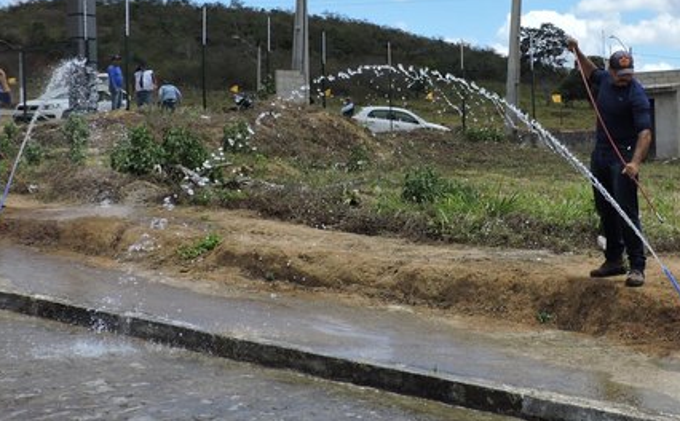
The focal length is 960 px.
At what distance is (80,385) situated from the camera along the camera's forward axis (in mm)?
6026

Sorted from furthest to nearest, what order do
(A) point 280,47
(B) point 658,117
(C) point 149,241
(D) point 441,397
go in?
1. (A) point 280,47
2. (B) point 658,117
3. (C) point 149,241
4. (D) point 441,397

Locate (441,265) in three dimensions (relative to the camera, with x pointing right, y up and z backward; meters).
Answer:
(0.90, -0.49, -8.51)

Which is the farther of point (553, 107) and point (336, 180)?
point (553, 107)

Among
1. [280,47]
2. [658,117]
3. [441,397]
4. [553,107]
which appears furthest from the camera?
[280,47]

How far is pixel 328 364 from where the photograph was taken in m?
6.31

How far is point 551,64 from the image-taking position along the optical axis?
148 feet

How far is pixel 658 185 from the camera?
49.8ft

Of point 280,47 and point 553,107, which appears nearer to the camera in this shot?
point 553,107

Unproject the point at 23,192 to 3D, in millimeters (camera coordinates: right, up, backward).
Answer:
(-4541, 285, -14605)

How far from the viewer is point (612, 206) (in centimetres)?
726

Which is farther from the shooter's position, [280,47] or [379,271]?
[280,47]

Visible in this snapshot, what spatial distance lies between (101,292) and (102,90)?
1674cm

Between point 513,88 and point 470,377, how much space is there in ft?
79.3

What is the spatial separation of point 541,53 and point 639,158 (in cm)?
3793

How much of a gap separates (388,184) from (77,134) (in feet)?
19.0

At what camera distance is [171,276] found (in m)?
9.66

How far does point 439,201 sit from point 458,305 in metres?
3.05

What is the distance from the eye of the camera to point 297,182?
14.5 m

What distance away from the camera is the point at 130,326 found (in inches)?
298

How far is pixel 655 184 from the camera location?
15.5 meters

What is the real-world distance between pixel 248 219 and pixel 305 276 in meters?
2.54

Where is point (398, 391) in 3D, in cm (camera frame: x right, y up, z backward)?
(36, -111, -595)
